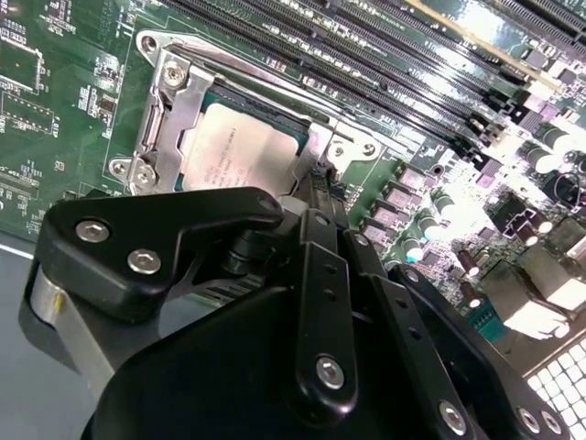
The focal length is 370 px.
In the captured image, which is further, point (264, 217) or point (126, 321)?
point (264, 217)

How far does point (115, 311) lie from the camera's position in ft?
0.226

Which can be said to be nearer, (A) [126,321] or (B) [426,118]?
(A) [126,321]

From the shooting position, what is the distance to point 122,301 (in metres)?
0.067

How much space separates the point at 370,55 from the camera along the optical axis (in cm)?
13.1

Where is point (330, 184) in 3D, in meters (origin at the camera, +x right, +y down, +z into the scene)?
(0.016, -0.014, 0.154)

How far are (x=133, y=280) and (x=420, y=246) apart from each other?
143 mm

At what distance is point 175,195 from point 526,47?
5.15 inches

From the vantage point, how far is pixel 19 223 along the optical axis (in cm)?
17.9

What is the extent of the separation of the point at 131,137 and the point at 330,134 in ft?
0.275

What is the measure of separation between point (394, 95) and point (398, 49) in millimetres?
17

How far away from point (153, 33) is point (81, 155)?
0.211ft

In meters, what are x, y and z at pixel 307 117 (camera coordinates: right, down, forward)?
(0.006, -0.039, 0.142)

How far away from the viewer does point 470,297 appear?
183mm

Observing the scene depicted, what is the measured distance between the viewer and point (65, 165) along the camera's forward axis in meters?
0.161

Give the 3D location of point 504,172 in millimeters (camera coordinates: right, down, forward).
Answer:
(92, -20, 156)

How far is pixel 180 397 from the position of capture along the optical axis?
0.055m

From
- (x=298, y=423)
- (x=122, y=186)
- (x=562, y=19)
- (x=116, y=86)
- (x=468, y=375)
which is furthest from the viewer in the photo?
(x=122, y=186)

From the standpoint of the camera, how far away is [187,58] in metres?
0.133

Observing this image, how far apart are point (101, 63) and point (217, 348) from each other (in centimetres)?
12.5

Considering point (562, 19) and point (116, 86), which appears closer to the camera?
point (562, 19)

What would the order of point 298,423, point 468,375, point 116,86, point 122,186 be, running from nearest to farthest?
point 298,423 < point 468,375 < point 116,86 < point 122,186

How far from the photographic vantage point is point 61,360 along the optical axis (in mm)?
79
